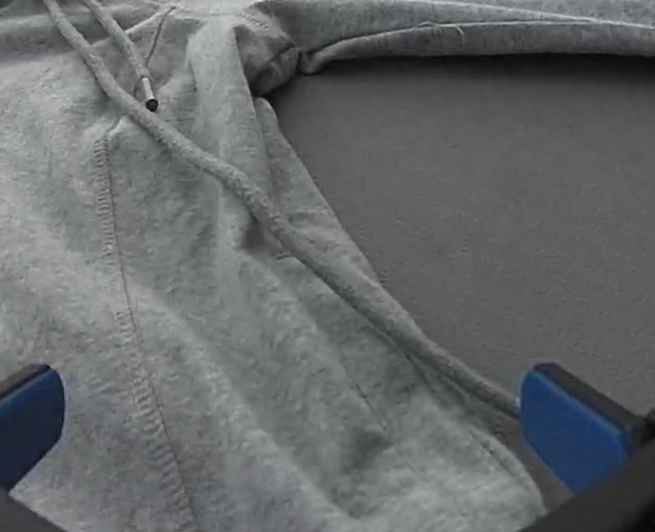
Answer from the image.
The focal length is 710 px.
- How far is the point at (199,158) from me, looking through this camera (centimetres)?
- The point at (199,158) sits about 21.8 centimetres away.
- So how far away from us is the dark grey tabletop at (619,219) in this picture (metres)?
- Close to 0.211 metres.
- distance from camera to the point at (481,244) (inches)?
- Depth: 8.5 inches.
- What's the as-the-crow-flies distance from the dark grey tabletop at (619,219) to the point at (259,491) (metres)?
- Straight line: 0.136 metres.
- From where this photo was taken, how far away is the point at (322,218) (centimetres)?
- 22.3 centimetres or so.
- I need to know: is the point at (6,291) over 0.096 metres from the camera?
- Yes
